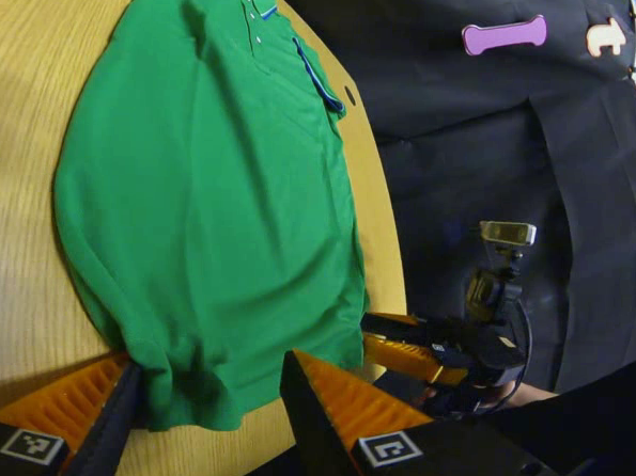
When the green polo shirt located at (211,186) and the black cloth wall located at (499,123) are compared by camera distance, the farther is the black cloth wall.
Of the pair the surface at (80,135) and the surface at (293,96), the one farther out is the surface at (293,96).
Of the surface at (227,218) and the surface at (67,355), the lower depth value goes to the surface at (67,355).
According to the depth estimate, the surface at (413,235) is 48 inches from the camera.
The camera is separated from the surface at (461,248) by 46 inches.
